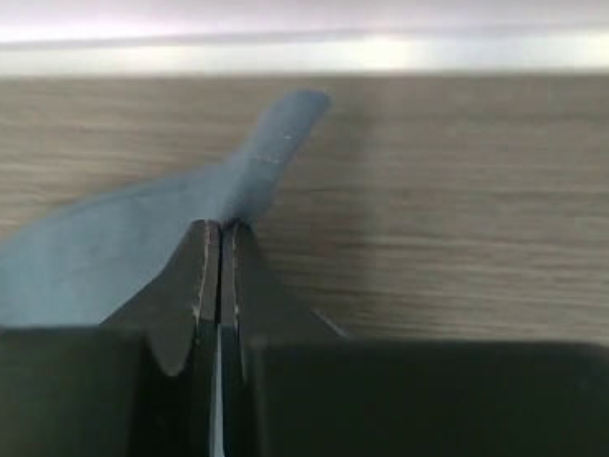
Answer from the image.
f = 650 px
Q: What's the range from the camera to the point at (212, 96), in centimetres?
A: It's about 23.2 centimetres away.
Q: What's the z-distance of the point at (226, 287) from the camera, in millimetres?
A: Roughly 105 millimetres.
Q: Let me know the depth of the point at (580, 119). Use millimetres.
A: It's roughly 209 millimetres from the lens.
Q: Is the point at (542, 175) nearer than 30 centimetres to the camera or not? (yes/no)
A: Yes
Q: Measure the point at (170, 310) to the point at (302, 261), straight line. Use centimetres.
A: That's roughly 12.7 centimetres.
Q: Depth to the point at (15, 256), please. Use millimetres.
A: Close to 238 millimetres.
